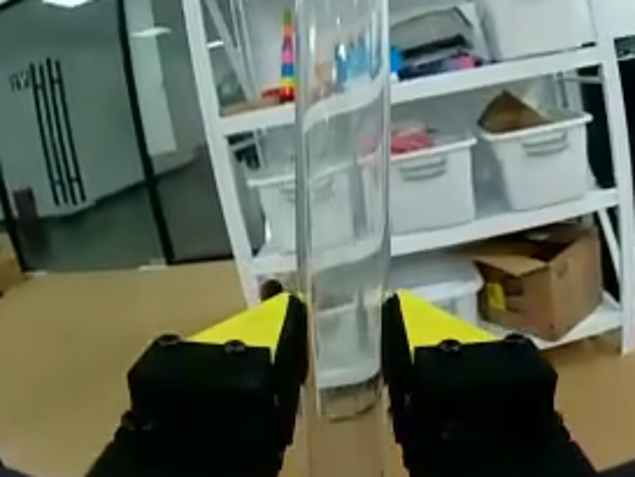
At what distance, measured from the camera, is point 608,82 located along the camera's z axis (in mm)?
1130

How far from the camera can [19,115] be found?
11.288 ft

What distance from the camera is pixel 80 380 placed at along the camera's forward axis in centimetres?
204.0

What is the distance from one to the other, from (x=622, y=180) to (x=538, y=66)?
0.427 m

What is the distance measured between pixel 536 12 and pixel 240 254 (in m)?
1.067

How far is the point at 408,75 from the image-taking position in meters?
1.277

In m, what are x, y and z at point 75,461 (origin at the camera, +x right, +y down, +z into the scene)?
(-0.848, 0.842, 1.472)

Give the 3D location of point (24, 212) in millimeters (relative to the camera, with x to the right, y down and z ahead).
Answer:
(-2491, -74, 3673)

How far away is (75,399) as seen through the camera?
187.6cm

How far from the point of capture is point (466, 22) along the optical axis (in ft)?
4.385

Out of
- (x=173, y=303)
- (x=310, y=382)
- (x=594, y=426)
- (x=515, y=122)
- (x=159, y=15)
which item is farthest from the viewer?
(x=159, y=15)

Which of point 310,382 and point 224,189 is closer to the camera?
point 310,382

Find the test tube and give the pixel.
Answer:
(343,278)

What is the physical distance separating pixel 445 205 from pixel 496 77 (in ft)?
1.217

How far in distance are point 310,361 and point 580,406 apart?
1.450m

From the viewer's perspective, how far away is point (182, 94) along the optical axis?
3.182 meters

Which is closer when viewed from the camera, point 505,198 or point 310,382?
point 310,382

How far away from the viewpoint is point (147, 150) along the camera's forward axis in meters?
3.348
